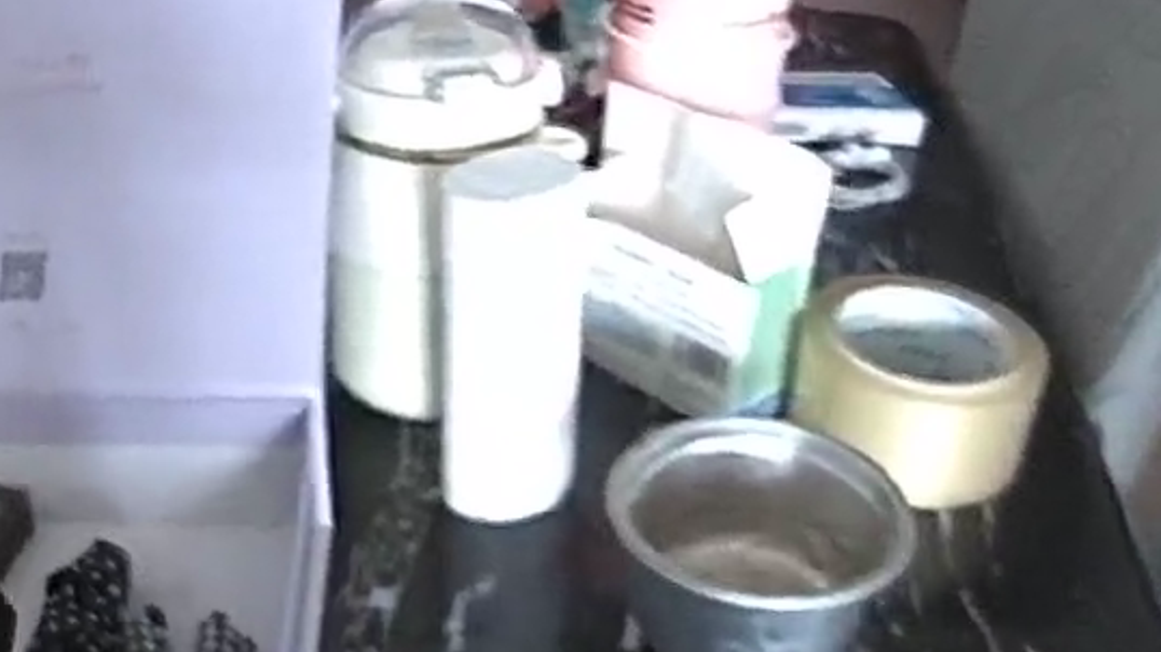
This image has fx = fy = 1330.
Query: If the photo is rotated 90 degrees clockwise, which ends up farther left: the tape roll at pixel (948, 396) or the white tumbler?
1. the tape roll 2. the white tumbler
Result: 1
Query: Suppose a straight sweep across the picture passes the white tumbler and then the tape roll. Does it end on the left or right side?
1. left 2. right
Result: 2
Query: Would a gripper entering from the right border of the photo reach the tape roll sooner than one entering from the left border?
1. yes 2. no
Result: 1
